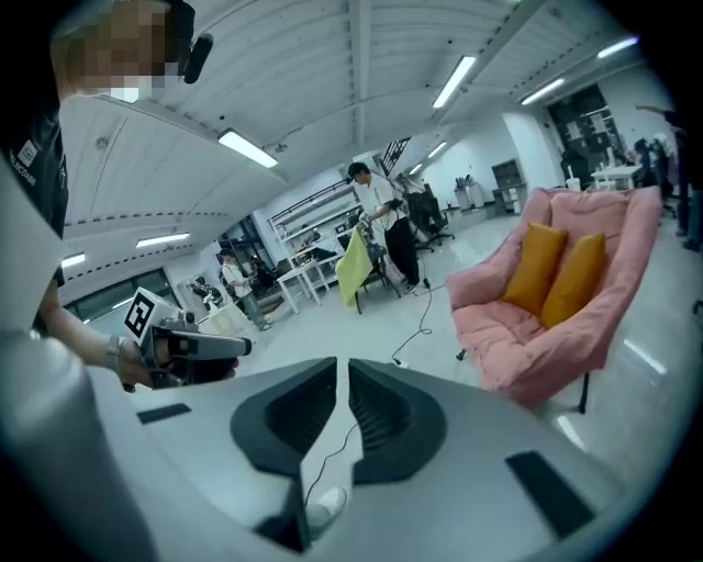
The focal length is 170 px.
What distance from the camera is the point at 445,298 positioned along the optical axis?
1.507 m

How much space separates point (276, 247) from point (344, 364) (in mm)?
4404

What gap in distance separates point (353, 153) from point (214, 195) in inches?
120.66

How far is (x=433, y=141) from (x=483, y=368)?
20.005 ft

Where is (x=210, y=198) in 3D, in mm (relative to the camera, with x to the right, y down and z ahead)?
(-2573, -1598, 2524)

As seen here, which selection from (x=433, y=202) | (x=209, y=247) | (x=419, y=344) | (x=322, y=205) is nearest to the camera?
(x=419, y=344)

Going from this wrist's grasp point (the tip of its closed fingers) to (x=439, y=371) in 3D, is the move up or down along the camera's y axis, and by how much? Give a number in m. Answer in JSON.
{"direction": "down", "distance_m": 0.503}

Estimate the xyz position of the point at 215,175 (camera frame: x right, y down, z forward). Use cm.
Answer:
(-207.3, -172.1, 204.4)

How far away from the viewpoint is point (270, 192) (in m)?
3.636

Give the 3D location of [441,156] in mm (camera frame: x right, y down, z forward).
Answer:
(2968, -3744, 3892)

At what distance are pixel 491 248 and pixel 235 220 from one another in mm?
5627

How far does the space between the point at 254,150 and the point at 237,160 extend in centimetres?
64.6

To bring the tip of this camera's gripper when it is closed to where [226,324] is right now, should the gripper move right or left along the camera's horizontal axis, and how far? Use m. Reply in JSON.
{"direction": "left", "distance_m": 1.662}

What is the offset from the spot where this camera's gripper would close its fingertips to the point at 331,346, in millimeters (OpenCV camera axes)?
(-111, 625, 1518)

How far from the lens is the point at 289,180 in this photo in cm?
353.1

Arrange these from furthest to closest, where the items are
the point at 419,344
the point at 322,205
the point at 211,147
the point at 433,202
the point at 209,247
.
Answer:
the point at 209,247 > the point at 322,205 > the point at 433,202 > the point at 211,147 > the point at 419,344

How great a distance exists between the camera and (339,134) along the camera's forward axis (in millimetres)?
2618

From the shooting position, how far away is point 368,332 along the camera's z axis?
1587 mm

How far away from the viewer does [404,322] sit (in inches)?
58.20

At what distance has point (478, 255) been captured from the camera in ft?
6.574

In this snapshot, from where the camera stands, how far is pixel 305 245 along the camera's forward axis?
3638 millimetres

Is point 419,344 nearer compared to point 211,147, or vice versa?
point 419,344

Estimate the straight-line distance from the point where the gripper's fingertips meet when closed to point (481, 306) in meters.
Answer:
0.768

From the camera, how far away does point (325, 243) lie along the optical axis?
3.417 metres

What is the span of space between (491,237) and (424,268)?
1.501 metres

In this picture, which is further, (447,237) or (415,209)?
(447,237)

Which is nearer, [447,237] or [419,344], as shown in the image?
[419,344]
